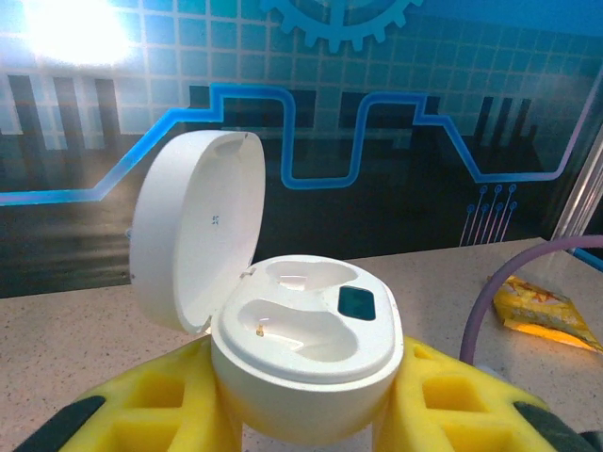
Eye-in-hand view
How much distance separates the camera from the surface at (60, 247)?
50.8 centimeters

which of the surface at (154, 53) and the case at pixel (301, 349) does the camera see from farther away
The surface at (154, 53)

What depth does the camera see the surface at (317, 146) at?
56.3 centimeters

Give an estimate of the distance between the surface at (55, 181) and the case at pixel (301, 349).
51.9 centimeters

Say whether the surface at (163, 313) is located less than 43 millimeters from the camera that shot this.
Nope

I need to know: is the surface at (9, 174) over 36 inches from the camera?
Nope

